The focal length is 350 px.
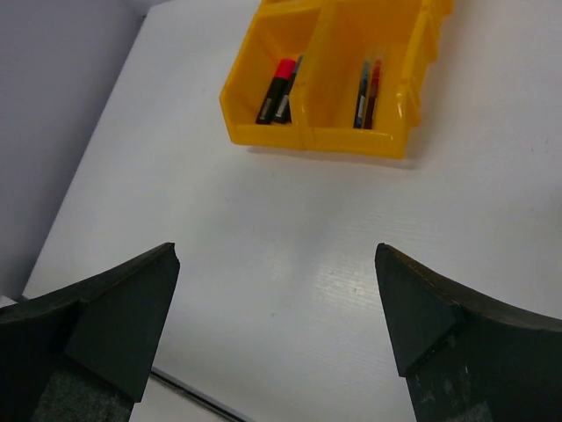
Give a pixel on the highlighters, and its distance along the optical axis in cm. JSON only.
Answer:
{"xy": [277, 87], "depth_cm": 49.1}

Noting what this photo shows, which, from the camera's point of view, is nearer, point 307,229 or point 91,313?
point 91,313

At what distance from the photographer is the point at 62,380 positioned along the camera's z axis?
2.95 inches

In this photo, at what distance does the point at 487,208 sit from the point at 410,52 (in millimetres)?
169

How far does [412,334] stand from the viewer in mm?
105

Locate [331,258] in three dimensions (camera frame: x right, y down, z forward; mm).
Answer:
(47, 55, 382)

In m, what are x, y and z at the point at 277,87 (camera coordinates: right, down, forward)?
(-0.015, -0.172, 0.491)

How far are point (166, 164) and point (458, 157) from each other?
443mm

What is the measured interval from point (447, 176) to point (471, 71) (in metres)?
0.128

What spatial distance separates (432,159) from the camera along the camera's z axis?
0.366m

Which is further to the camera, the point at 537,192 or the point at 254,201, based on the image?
the point at 254,201

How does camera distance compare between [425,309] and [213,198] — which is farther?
[213,198]

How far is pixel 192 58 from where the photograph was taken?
65.2 centimetres

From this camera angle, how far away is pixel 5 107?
653 mm

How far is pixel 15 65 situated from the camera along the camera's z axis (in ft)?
2.167

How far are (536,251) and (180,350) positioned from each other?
406 millimetres

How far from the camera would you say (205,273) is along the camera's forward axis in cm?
45.9

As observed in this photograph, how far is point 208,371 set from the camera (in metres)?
0.407
